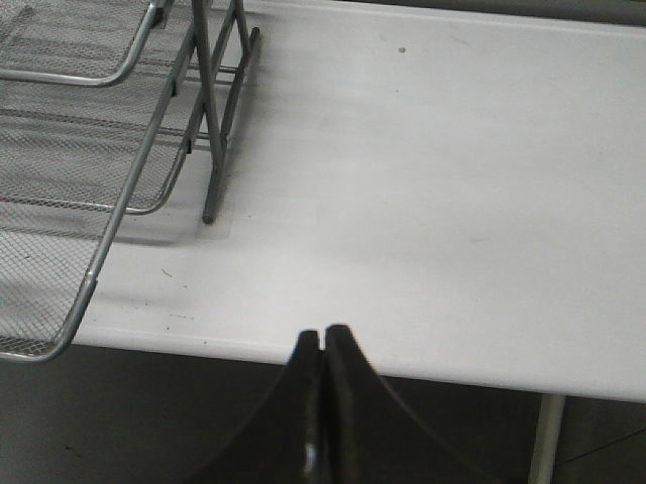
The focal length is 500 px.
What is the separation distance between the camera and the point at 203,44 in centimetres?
38.6

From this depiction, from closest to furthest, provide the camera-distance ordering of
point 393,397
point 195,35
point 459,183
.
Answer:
point 393,397 → point 195,35 → point 459,183

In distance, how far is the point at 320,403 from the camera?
3.27 inches

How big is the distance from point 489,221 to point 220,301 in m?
0.253

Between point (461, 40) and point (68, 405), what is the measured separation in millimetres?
966

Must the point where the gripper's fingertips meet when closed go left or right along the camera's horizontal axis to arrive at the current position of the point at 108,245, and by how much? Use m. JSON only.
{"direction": "left", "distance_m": 0.126}

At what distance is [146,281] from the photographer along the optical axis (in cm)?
41.4

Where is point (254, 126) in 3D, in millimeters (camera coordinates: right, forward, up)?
(-68, 519, 108)

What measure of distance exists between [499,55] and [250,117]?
1.014ft

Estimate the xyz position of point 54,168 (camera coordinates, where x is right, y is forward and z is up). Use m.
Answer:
(-0.243, 0.458, 0.056)

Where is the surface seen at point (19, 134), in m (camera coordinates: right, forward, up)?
(-0.292, 0.487, 0.093)

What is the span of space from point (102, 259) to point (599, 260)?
0.403 meters

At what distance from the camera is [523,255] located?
1.453ft

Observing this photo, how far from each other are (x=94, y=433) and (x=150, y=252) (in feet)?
2.488

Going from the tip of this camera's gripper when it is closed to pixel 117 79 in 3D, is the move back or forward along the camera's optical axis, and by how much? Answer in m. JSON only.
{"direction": "forward", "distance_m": 0.195}

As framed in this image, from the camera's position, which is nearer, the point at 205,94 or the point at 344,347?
the point at 344,347

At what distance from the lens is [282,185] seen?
0.477 m

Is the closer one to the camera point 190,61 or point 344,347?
point 344,347

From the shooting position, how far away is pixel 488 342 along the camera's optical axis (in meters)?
0.396

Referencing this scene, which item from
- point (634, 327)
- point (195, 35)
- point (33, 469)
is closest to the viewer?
point (195, 35)

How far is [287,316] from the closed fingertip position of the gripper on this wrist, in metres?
0.290

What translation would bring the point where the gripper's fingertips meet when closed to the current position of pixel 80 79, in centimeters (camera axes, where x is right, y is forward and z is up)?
(-15.1, 19.4, 12.6)

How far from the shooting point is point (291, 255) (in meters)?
0.434

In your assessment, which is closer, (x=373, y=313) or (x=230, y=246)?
(x=373, y=313)

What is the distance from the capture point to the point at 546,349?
0.395 meters

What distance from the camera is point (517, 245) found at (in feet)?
1.471

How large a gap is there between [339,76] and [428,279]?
10.63 inches
